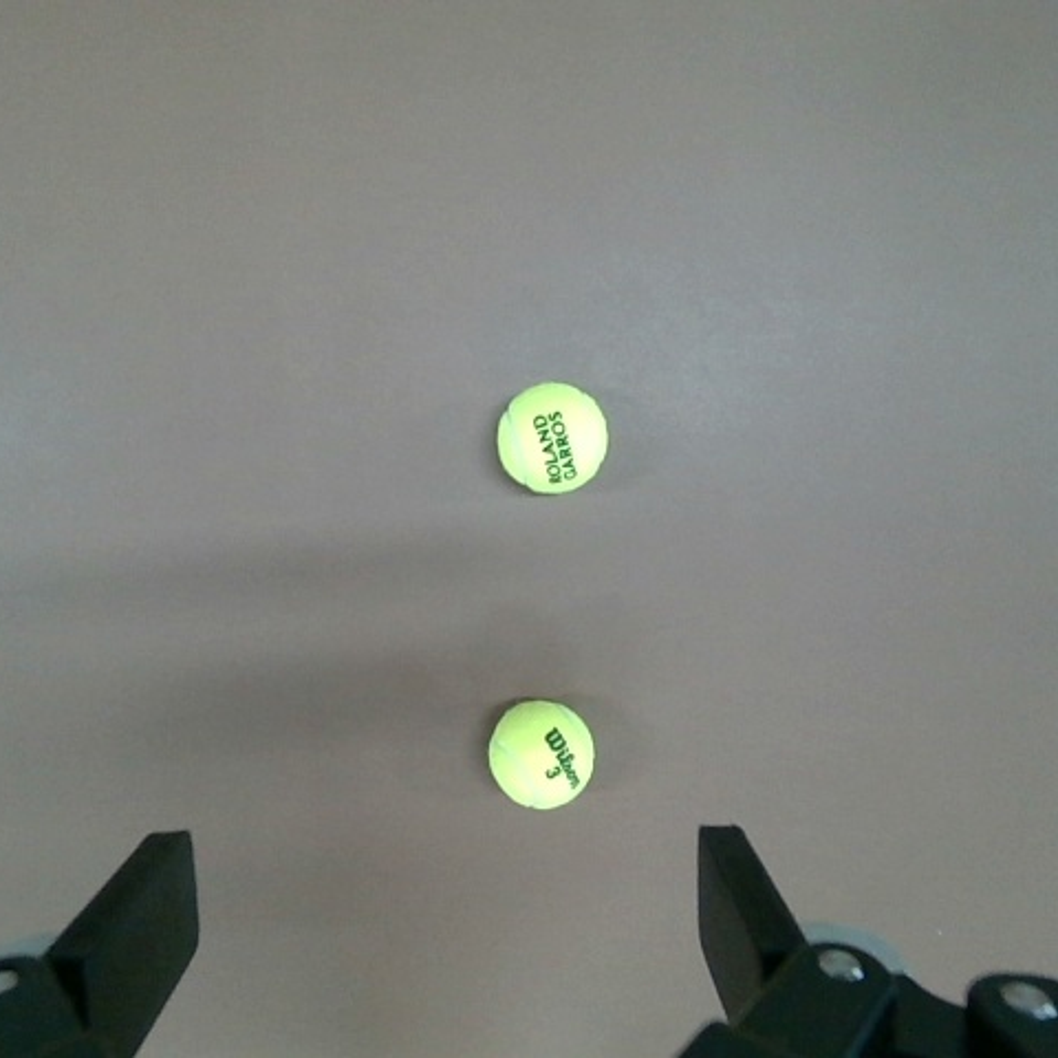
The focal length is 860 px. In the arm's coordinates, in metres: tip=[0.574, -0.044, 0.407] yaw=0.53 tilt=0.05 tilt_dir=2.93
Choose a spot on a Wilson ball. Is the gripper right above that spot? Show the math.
Wilson ball: at (543, 754)
Going straight down, the gripper lands at: (502, 569)
Offset right in the picture ≈ 0.025 m
Offset up in the picture ≈ -0.107 m
Picture right, in the arm's axes = (cos(yaw), sin(yaw)) = (cos(0.53), sin(0.53)) = (0.863, 0.506)
Picture up, in the arm's axes = (-sin(yaw), cos(yaw)) = (-0.506, 0.863)
Move = offset right × picture right + offset up × picture up = 0.025 × (0.863, 0.506) + (-0.107) × (-0.506, 0.863) = (0.076, -0.080) m
New position = tip + move = (0.574, -0.044) + (0.076, -0.080) = (0.650, -0.124) m
Length of the move = √(0.076² + (-0.080)²) = 0.110 m
Lined up (within 0.02 m)? 0.110 ≥ 0.02, so no
